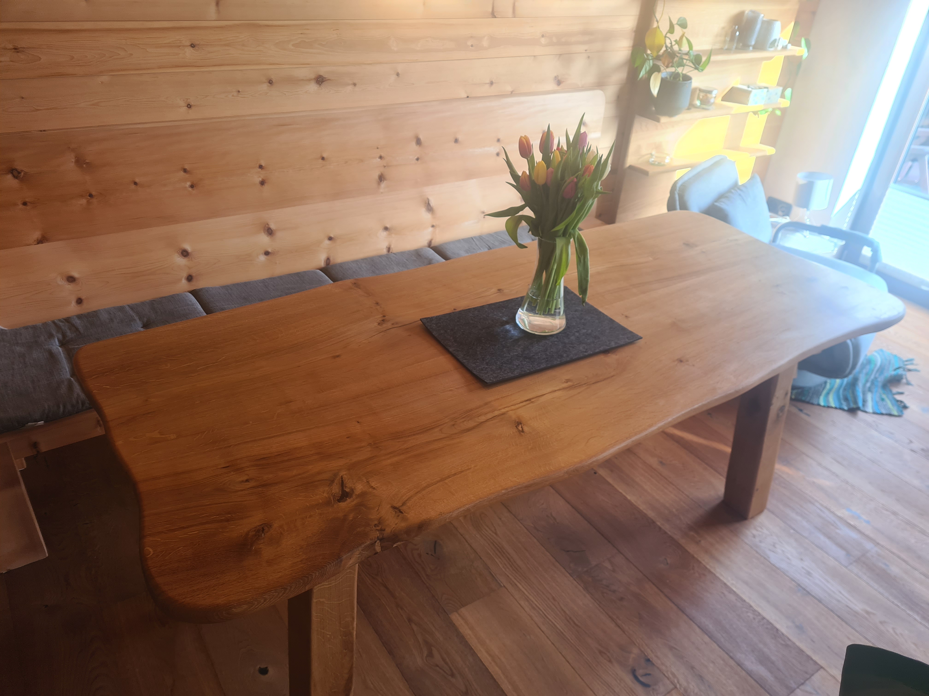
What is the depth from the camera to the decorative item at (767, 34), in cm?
325.3
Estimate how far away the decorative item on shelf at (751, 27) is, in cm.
318.4
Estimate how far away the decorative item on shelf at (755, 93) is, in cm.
340.4
